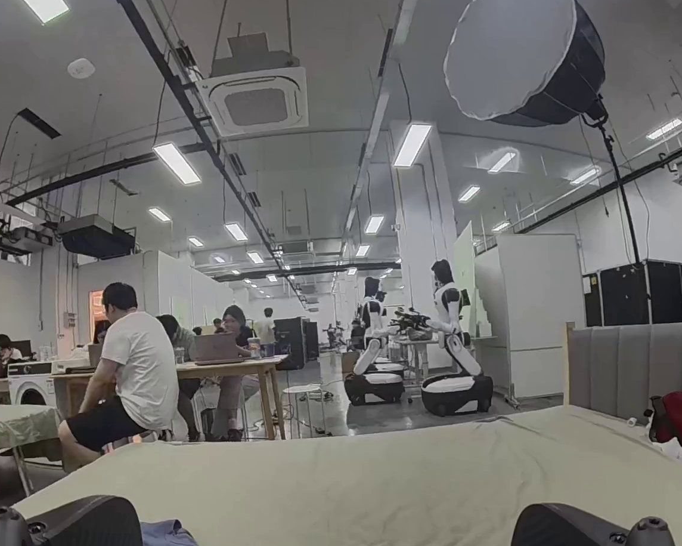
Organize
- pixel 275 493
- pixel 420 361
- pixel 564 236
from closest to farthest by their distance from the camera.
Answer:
pixel 275 493 → pixel 564 236 → pixel 420 361

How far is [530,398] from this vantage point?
9.740 ft

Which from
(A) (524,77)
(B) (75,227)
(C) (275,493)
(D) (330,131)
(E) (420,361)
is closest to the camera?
(C) (275,493)

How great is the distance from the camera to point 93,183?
6.36 metres

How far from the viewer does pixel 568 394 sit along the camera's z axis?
1.25 metres

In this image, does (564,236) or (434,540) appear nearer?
(434,540)

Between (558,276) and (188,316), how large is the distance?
24.040 ft

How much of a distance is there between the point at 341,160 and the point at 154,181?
432.9cm

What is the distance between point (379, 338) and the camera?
393.4 cm

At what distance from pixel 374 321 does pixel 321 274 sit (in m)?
4.69

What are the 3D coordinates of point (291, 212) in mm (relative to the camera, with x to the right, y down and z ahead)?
(-1285, -1607, 8855)

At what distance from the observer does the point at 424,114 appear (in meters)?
6.30

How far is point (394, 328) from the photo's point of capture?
391.2cm

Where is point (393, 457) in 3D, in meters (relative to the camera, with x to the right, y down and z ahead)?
(0.169, 0.558, 0.926)

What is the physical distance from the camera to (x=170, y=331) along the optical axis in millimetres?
2593

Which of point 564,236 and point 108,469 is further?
point 564,236

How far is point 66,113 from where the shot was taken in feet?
14.47

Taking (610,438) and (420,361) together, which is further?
(420,361)

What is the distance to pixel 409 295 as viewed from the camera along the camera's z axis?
6281 millimetres

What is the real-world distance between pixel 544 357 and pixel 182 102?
4724 millimetres

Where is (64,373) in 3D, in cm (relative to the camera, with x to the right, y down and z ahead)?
(-203.2, 63.3, 186.5)

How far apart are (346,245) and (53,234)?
273.89 inches

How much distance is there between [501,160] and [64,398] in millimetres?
8774
